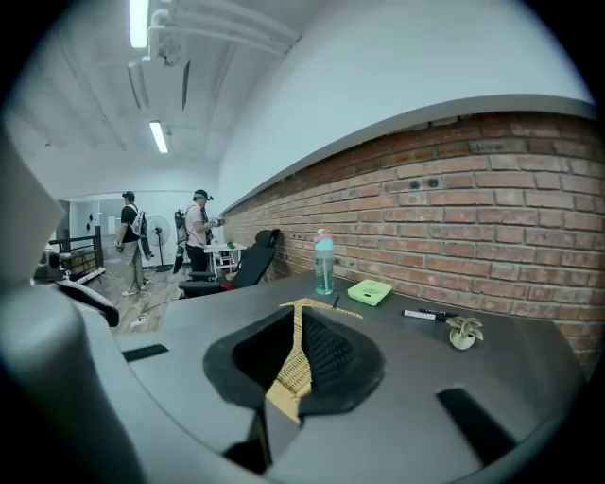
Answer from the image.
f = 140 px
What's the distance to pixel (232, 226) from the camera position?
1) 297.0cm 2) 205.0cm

1)

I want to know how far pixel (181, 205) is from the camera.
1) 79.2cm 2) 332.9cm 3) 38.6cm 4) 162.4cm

2)

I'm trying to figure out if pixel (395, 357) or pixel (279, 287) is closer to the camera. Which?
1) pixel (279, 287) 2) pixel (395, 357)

2)

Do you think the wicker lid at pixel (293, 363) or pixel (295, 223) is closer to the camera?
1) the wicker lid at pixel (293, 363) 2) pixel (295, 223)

1)

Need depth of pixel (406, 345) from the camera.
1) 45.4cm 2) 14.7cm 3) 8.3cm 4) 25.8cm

4)

